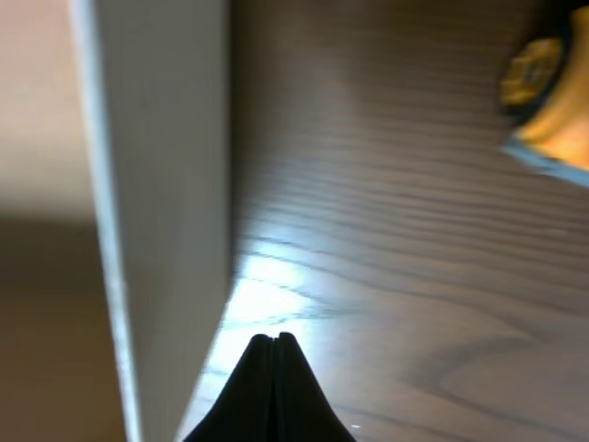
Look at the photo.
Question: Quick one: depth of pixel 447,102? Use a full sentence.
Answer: In camera coordinates, pixel 447,102 has a depth of 6 inches.

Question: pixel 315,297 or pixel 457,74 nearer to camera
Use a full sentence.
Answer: The nearer to the camera, of pixel 315,297 and pixel 457,74, is pixel 457,74.

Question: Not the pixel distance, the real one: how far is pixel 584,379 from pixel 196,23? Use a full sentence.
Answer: The 3D distance between pixel 584,379 and pixel 196,23 comes to 9 inches.

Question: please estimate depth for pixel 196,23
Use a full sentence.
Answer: The distance between the lens and pixel 196,23 is 5 inches.

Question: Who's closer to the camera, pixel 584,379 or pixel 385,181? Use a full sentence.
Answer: Of pixel 584,379 and pixel 385,181, the shallower in depth is pixel 385,181.

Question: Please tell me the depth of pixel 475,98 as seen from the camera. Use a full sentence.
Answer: The range from the camera to pixel 475,98 is 6 inches.

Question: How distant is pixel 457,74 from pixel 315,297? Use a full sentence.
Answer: The distance separating pixel 315,297 and pixel 457,74 is roughly 4 inches.

